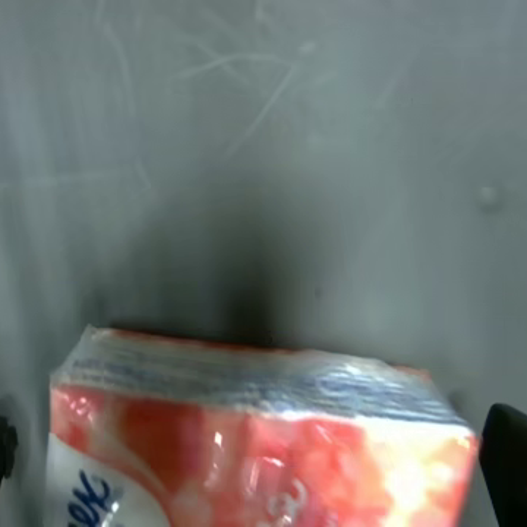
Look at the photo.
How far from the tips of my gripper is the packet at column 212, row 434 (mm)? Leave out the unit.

10

